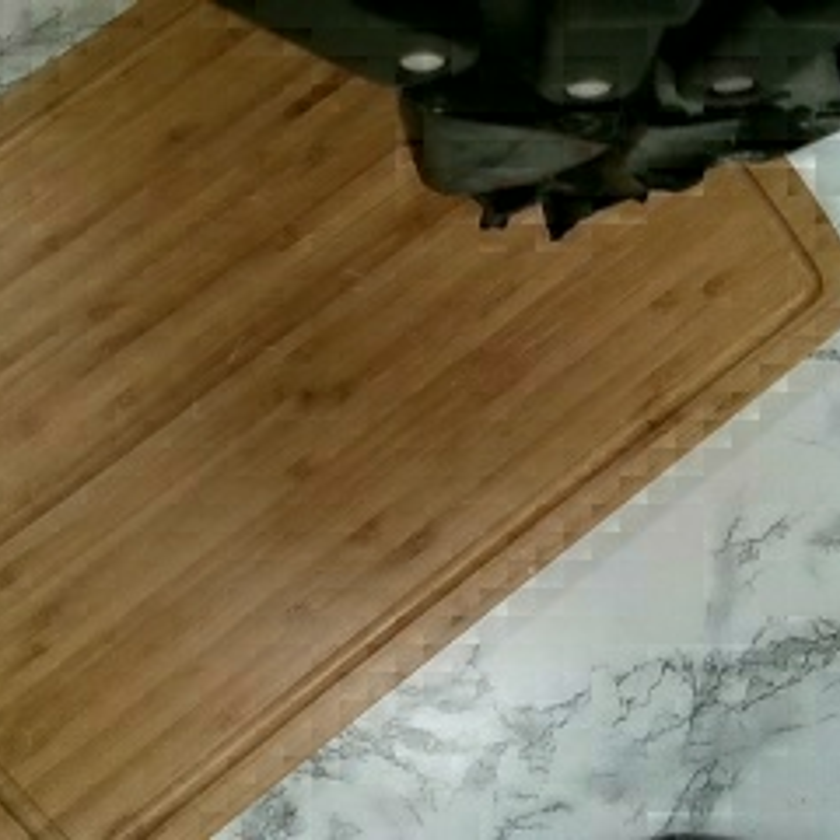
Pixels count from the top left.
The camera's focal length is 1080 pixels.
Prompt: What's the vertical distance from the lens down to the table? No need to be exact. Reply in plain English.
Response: The camera is at 43 centimeters.

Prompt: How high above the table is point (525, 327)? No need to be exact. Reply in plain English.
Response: It's 2 centimeters up.

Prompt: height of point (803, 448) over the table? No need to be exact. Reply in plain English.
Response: It's 0 centimeters up.

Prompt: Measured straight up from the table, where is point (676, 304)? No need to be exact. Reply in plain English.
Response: It's 2 centimeters up.

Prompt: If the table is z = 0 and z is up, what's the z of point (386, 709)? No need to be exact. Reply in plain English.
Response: It's 0 centimeters up.

